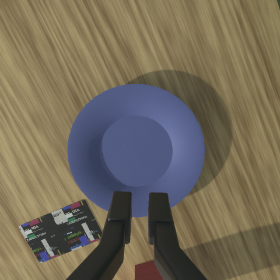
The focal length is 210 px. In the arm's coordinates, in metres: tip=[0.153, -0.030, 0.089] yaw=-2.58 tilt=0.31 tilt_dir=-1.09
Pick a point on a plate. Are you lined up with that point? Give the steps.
Plate: at (135, 146)
Spot straight below the gripper: (138, 145)
Gap right in the picture ≈ -0.003 m
Gap up in the picture ≈ -0.001 m
Picture right, in the arm's axes = (cos(yaw), sin(yaw)) = (cos(-2.58), sin(-2.58)) = (-0.846, -0.533)
Picture up, in the arm's axes = (-sin(yaw), cos(yaw)) = (0.533, -0.846)
Move = gap right × picture right + gap up × picture up = -0.003 × (-0.846, -0.533) + (-0.001) × (0.533, -0.846) = (0.002, 0.002) m
Goal = tip + move = (0.153, -0.030) + (0.002, 0.002) = (0.155, -0.028) m
Length of the move = √(0.002² + 0.002²) = 0.003 m
Lined up (within 0.02 m)? 0.003 < 0.02, so yes
